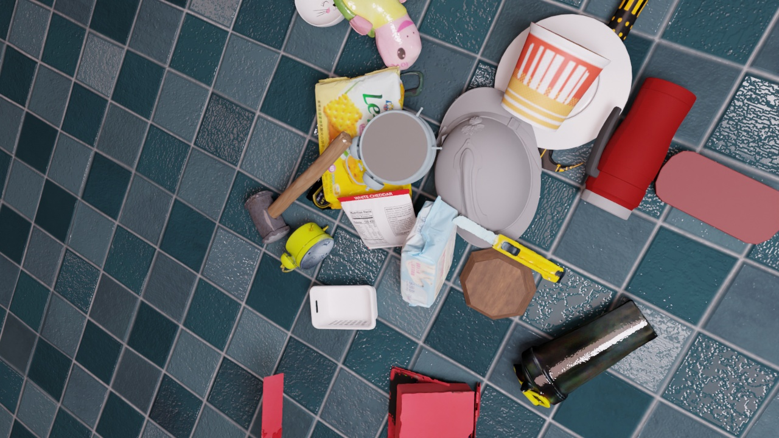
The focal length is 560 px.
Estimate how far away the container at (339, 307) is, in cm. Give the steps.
Edges: (310, 309), (377, 308)
Physical span across the view ~ 12.5 cm
Apparent span = sqrt((377 - 310)**2 + (309 - 308)**2) = 67 px
Depth = focal length * physical span / apparent span = 560 * 12.5 / 67 = 104.5 cm
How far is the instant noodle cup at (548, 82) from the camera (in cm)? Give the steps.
Edges: (571, 40), (530, 124)
Physical span across the view ~ 13.7 cm
Apparent span = sqrt((571 - 530)**2 + (124 - 40)**2) = 93 px
Depth = focal length * physical span / apparent span = 560 * 13.7 / 93 = 82.5 cm
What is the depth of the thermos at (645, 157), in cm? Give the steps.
Edges: (675, 83), (602, 209)
Physical span across the view ~ 21.6 cm
Apparent span = sqrt((675 - 602)**2 + (209 - 83)**2) = 146 px
Depth = focal length * physical span / apparent span = 560 * 21.6 / 146 = 82.8 cm
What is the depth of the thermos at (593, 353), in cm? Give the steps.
Edges: (521, 391), (640, 310)
Physical span across the view ~ 22.7 cm
Apparent span = sqrt((640 - 521)**2 + (391 - 310)**2) = 144 px
Depth = focal length * physical span / apparent span = 560 * 22.7 / 144 = 88.3 cm
